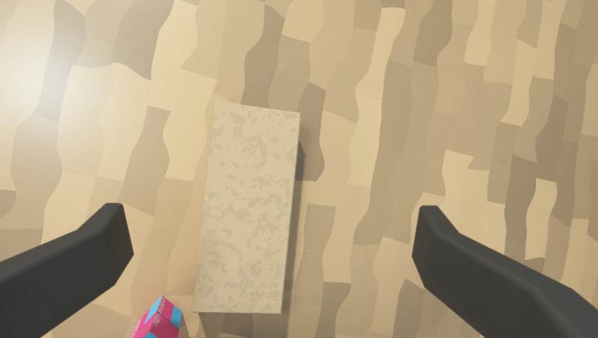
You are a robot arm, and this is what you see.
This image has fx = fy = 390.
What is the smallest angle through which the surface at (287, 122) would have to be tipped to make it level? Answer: 0°
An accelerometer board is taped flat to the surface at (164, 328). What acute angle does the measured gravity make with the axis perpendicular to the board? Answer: 90°
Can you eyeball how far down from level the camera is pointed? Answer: 76°
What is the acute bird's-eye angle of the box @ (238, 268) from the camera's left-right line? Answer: 84°
